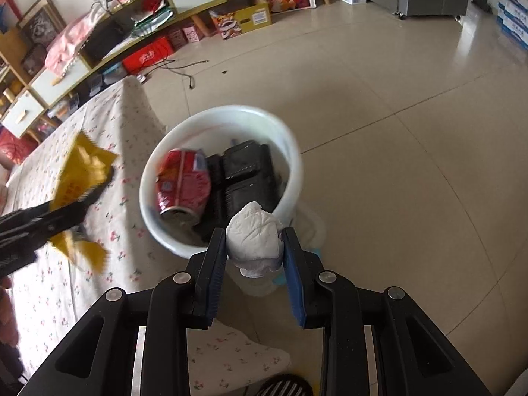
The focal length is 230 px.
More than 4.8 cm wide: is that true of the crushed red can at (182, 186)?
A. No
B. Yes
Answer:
B.
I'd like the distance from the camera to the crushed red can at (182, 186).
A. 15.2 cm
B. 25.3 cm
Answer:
B.
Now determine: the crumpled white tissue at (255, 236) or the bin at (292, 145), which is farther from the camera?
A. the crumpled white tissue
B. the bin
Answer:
B.
